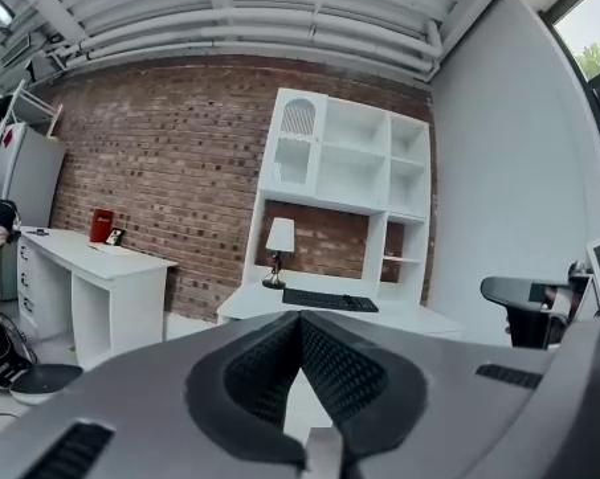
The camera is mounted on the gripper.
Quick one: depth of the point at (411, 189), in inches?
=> roughly 48.4 in
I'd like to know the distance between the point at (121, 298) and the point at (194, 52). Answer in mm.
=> roughly 2040 mm
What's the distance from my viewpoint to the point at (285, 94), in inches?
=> roughly 38.9 in
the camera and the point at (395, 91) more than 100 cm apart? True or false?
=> true
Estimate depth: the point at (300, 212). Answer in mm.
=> roughly 1321 mm
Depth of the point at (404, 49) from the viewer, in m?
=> roughly 1.112 m
